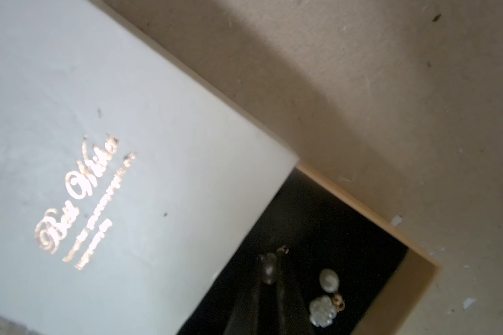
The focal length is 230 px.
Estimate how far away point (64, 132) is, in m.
0.064
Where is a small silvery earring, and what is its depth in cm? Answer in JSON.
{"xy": [325, 306], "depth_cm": 9.7}
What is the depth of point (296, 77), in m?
0.101
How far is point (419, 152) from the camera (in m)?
0.114
